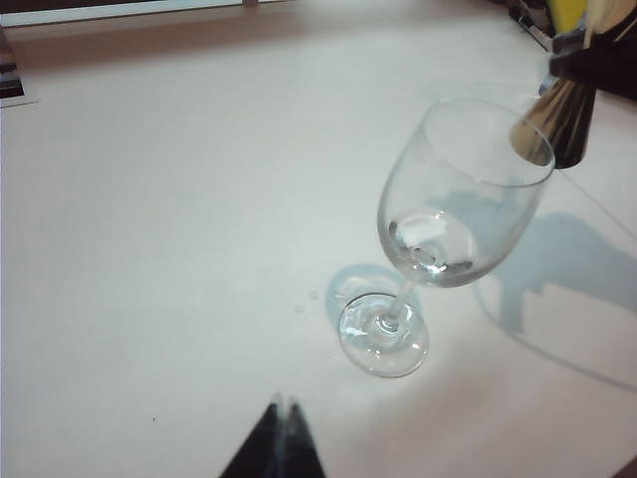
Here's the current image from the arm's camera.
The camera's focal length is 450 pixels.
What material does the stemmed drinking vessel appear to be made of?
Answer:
Clear glass
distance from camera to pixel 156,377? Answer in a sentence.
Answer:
It's about 0.319 metres away.
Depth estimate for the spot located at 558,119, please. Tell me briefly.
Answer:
About 0.293 metres from the camera.
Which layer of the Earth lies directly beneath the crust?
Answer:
The mantle lies directly beneath the Earth's crust.
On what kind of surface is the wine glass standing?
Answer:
On a pale, flat surface
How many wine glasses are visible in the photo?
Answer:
There is one wine glass visible.
